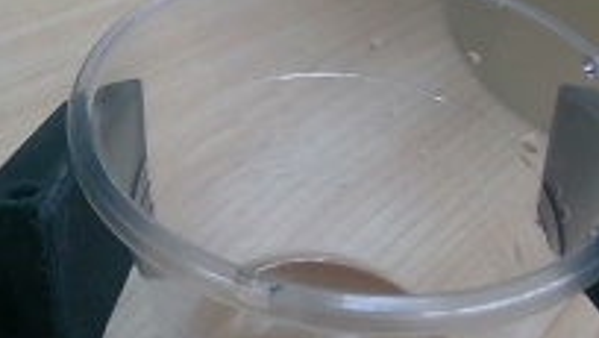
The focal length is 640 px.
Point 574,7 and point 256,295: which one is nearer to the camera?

point 256,295

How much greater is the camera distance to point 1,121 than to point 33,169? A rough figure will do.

about 12 cm

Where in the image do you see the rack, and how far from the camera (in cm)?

not in frame

